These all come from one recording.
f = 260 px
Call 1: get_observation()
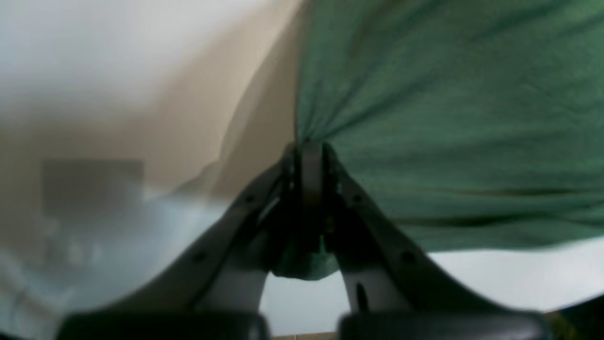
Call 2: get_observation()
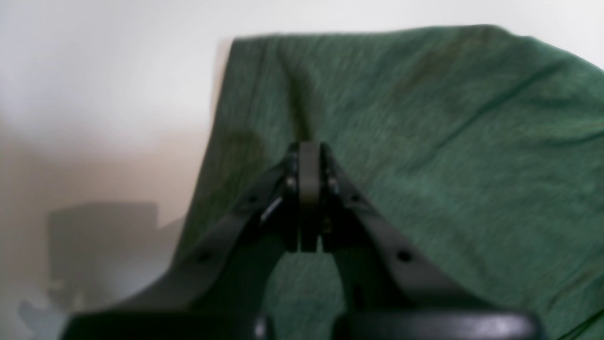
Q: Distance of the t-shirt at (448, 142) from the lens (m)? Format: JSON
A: {"answer_m": 0.17}
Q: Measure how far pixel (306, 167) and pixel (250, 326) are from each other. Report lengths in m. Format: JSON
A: {"answer_m": 0.07}
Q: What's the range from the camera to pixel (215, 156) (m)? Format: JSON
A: {"answer_m": 0.15}
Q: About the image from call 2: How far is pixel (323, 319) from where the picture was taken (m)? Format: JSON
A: {"answer_m": 0.16}
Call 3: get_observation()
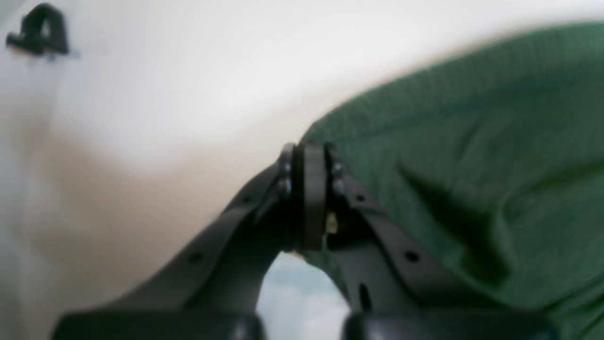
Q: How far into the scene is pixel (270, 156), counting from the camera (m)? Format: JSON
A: {"answer_m": 0.17}
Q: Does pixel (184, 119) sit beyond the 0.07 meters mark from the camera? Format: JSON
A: {"answer": true}
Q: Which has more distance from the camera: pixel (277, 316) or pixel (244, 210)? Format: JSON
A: {"answer": "pixel (277, 316)"}
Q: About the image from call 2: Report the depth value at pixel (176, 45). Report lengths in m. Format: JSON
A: {"answer_m": 0.13}
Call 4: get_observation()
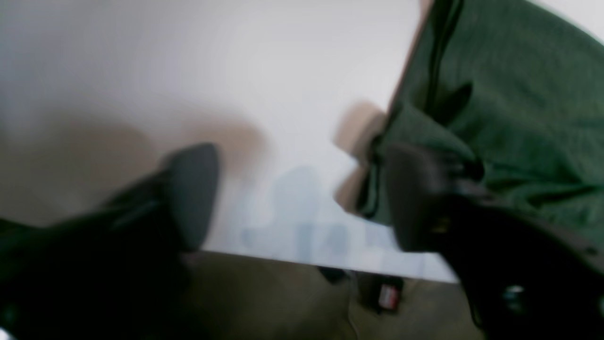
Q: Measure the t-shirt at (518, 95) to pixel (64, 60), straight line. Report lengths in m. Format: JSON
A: {"answer_m": 0.31}
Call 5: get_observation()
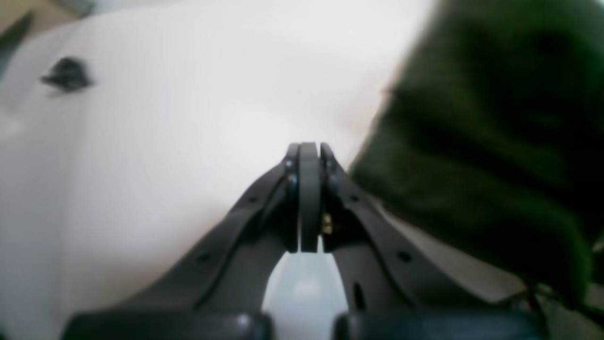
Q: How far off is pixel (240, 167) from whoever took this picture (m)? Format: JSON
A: {"answer_m": 0.23}
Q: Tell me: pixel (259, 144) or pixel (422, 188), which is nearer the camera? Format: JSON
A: {"answer": "pixel (422, 188)"}
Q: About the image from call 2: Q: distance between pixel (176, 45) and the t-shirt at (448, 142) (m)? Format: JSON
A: {"answer_m": 0.18}
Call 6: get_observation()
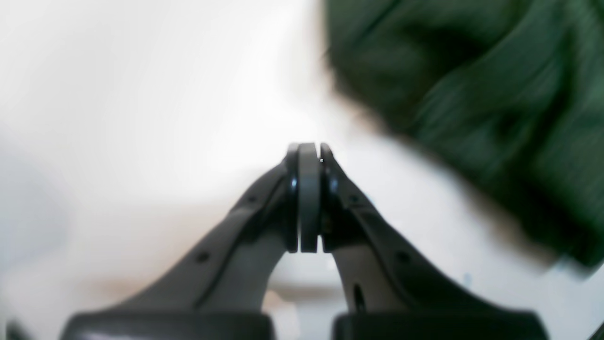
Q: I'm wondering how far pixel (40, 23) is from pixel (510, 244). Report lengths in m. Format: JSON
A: {"answer_m": 0.34}
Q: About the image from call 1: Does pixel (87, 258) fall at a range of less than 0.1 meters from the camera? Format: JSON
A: {"answer": false}
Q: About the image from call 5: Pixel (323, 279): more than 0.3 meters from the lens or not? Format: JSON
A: {"answer": false}
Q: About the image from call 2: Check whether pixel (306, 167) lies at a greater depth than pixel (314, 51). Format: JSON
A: {"answer": false}
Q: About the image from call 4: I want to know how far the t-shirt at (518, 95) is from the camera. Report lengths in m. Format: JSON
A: {"answer_m": 0.18}
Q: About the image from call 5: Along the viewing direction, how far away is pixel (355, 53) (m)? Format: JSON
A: {"answer_m": 0.20}
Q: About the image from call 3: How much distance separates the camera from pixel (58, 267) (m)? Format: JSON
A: {"answer_m": 0.21}
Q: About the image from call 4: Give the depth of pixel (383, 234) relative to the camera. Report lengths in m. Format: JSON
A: {"answer_m": 0.18}
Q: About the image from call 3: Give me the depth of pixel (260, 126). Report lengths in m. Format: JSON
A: {"answer_m": 0.17}
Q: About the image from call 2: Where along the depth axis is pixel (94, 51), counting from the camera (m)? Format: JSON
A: {"answer_m": 0.13}
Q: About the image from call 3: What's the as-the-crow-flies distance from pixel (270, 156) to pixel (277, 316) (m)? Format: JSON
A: {"answer_m": 0.12}
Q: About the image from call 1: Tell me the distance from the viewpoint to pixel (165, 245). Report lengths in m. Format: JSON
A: {"answer_m": 0.19}
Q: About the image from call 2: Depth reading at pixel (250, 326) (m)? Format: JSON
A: {"answer_m": 0.04}
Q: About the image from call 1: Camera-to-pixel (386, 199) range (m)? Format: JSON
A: {"answer_m": 0.18}
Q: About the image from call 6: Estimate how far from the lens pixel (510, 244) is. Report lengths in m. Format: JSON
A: {"answer_m": 0.17}
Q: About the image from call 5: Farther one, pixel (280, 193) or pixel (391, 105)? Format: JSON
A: {"answer": "pixel (391, 105)"}
